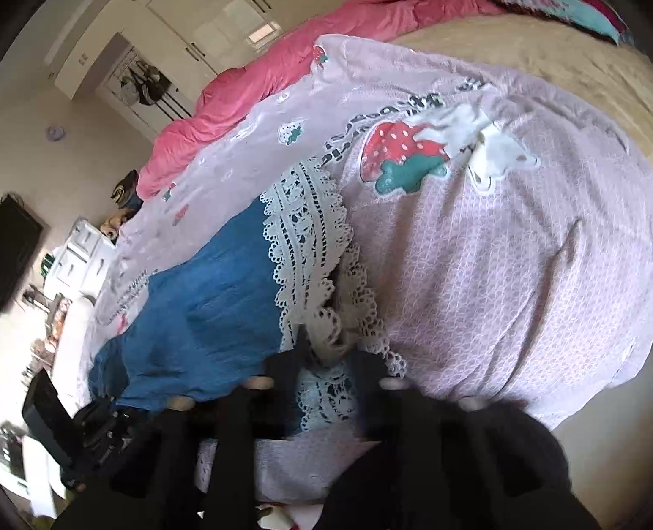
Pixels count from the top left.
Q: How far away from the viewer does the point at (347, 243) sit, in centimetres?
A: 16.4
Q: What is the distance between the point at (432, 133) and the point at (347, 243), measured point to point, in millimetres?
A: 133
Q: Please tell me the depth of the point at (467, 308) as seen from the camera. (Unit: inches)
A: 4.6
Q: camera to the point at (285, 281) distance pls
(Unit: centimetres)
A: 18.4
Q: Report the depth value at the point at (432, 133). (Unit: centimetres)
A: 19.3
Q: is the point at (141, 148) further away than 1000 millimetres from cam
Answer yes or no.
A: yes
